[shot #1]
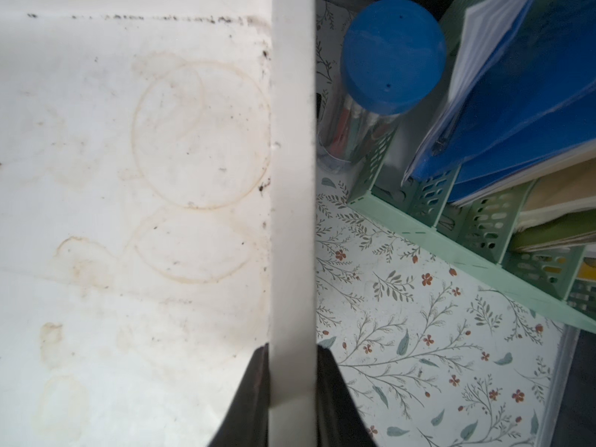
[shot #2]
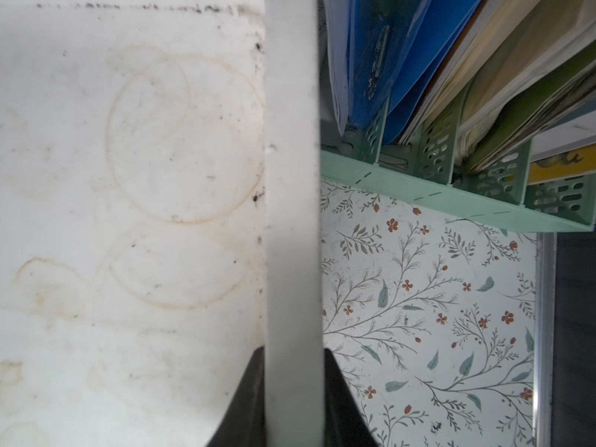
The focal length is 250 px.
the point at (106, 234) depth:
4 inches.
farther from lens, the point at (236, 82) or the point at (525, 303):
The point at (525, 303).
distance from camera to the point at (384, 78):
10 inches.
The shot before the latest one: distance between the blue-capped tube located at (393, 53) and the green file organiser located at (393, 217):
7 inches.
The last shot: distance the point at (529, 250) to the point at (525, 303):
3 inches.
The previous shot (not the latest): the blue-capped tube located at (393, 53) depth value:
7 inches.
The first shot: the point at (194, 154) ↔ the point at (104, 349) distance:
4 inches.
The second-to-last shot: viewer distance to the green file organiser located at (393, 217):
12 inches.
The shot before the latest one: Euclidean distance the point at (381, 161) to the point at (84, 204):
10 inches.
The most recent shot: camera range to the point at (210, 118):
4 inches.
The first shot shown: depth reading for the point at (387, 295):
14 inches.
